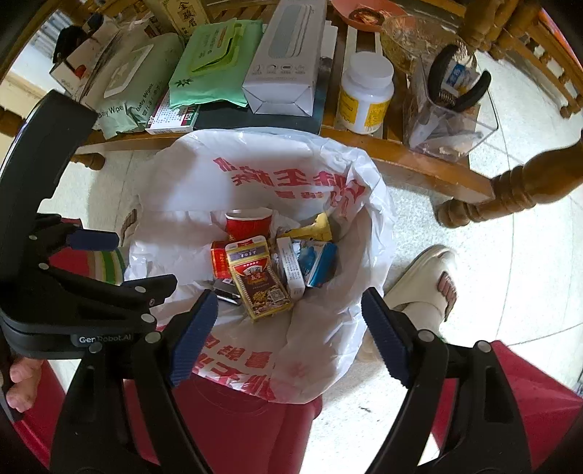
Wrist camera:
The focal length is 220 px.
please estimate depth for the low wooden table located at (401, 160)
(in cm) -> That's 21.7 centimetres.
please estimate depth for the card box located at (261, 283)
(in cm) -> That's 30.3 centimetres.
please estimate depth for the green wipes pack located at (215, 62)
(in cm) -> That's 18.7 centimetres.
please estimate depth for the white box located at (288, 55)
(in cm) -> That's 16.8 centimetres.
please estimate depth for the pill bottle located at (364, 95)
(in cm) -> That's 15.8 centimetres.
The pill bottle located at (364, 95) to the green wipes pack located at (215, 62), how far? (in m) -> It comes to 0.169 metres.
